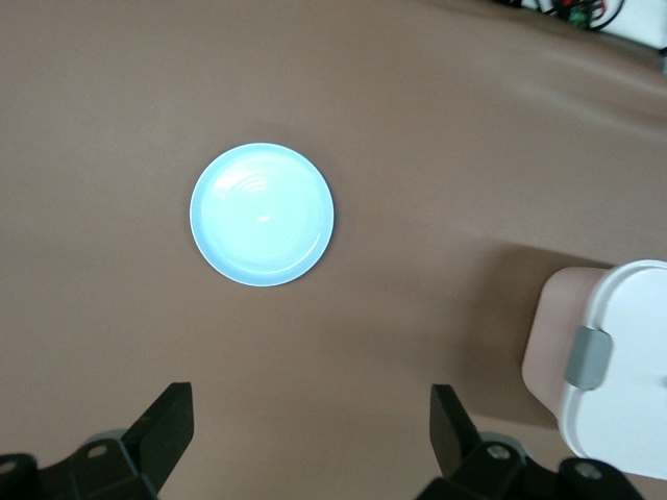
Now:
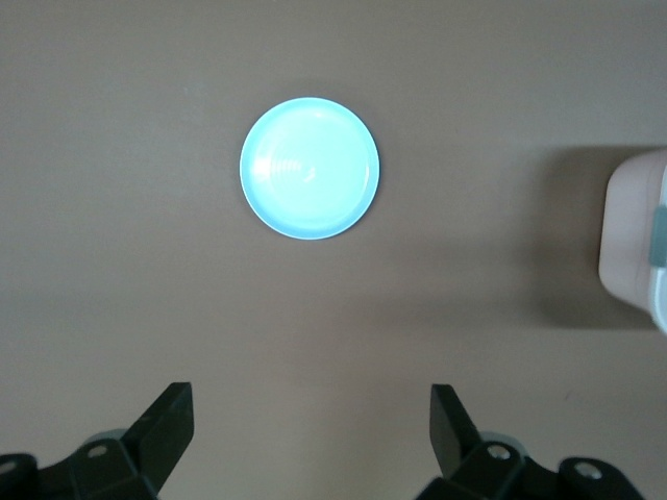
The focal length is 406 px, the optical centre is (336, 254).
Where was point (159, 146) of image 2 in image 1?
[112, 157]
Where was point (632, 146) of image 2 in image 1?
[569, 255]
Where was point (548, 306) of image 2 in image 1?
[470, 392]
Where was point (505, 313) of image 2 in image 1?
[429, 391]
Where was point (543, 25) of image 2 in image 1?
[510, 128]
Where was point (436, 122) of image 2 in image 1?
[396, 194]
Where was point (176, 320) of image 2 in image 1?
[90, 340]
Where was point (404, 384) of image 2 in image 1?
[317, 447]
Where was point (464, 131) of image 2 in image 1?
[421, 209]
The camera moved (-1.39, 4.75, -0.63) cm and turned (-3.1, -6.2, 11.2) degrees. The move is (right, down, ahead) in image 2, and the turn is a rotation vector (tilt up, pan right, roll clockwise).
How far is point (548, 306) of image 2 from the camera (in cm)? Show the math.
In image 1: (470, 392)
Lens distortion: small
Corrected for the turn = (470, 392) rotated by (3.1, 6.2, -11.2) degrees = (541, 340)
Disparity in y = 340 - 306 = 34 px
Pixels from centre = 340 - 254 = 86 px
Depth = (focal length × move down - pixels from centre × move ahead) / disparity = (406 × 4.75 - 86 × (-0.63)) / 34 = (1928.5 - (-54.18)) / 34 = 1982.68 / 34 = 58.3 cm
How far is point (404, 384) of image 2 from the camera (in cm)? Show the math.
In image 1: (317, 447)
Lens distortion: small
Corrected for the turn = (317, 447) rotated by (3.1, 6.2, -11.2) degrees = (396, 418)
Disparity in y = 418 - 384 = 34 px
Pixels from centre = 418 - 254 = 164 px
Depth = (focal length × move down - pixels from centre × move ahead) / disparity = (406 × 4.75 - 164 × (-0.63)) / 34 = (1928.5 - (-103.32)) / 34 = 2031.82 / 34 = 59.8 cm
